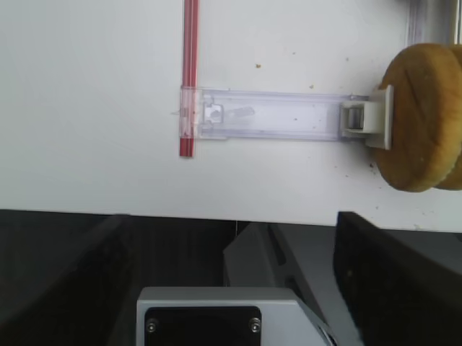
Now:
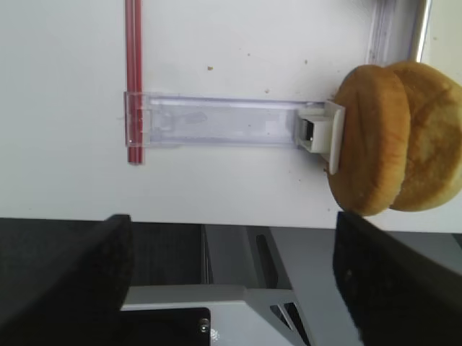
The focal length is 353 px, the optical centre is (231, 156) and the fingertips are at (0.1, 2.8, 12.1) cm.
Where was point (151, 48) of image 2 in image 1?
[206, 47]
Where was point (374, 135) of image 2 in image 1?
[430, 96]
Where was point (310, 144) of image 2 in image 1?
[360, 127]
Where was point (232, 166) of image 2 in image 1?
[279, 160]
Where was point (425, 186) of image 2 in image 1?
out of view
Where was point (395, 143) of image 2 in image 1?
[453, 100]
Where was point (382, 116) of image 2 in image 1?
[437, 76]
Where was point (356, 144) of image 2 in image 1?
[411, 114]
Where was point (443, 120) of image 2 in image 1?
out of view
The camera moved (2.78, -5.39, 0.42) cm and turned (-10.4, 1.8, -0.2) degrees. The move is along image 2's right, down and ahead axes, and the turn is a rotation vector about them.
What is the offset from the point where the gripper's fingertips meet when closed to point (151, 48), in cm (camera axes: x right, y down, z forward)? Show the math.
In image 1: (206, 47)
Lens distortion: small
Corrected for the turn = (206, 47) rotated by (10.4, -1.8, 0.2) degrees = (193, -29)
Shift in y = -29 - 48 = -77 px
Pixels from centre = -29 - 156 = -185 px
Depth = (focal length · move down - pixels from centre · move ahead) / shift = (353 · (-5.39) - (-185) · 0.42) / (-77) = (-1902.67 - (-77.7)) / (-77) = -1824.97 / (-77) = 23.7 cm
Right of the camera = (x - centre x) · depth / focal length = (151 - 231) · 23.7 / 353 = -5.4 cm
Down from the camera = (y - centre y) · depth / focal length = (48 - 156) · 23.7 / 353 = -7.3 cm
From the fingertips = (right, down, depth) - fingertips = (-5.4, -7.3, 23.7) - (0.1, 2.8, 12.1) = (-5.5, -10.1, 11.6) cm
Would closing now pinch that exact spot? no
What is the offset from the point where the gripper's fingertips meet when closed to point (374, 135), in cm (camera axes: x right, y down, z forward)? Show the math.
In image 1: (430, 96)
Lens distortion: small
Corrected for the turn = (430, 96) rotated by (10.4, -1.8, 0.2) degrees = (425, 30)
Shift in y = 30 - 135 = -105 px
Pixels from centre = 30 - 156 = -126 px
Depth = (focal length · move down - pixels from centre · move ahead) / shift = (353 · (-5.39) - (-126) · 0.42) / (-105) = (-1902.67 - (-52.92)) / (-105) = -1849.75 / (-105) = 17.6 cm
Right of the camera = (x - centre x) · depth / focal length = (374 - 231) · 17.6 / 353 = 7.1 cm
Down from the camera = (y - centre y) · depth / focal length = (135 - 156) · 17.6 / 353 = -1.0 cm
From the fingertips = (right, down, depth) - fingertips = (7.1, -1.0, 17.6) - (0.1, 2.8, 12.1) = (7.0, -3.8, 5.5) cm
Would closing now pinch that exact spot? no
